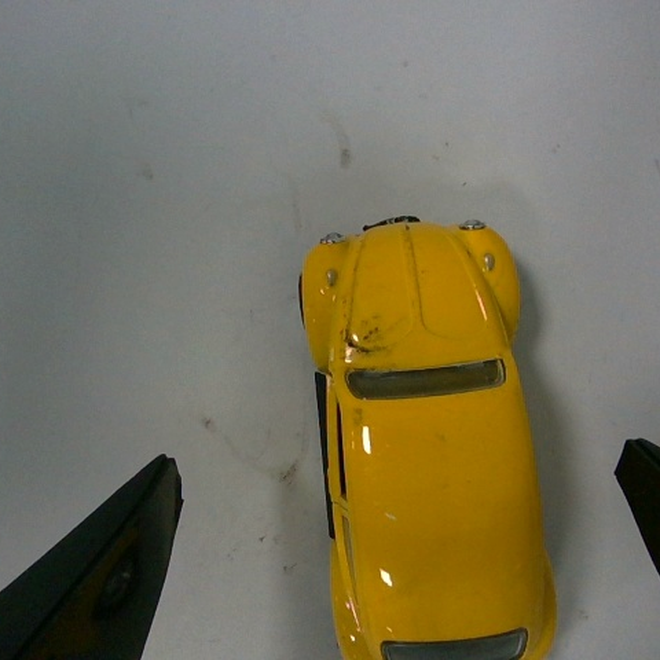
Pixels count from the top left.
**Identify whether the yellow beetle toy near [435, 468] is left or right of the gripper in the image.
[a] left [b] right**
b

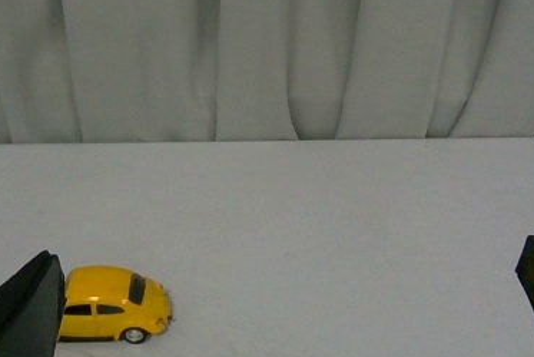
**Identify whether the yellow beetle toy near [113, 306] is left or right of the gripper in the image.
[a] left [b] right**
a

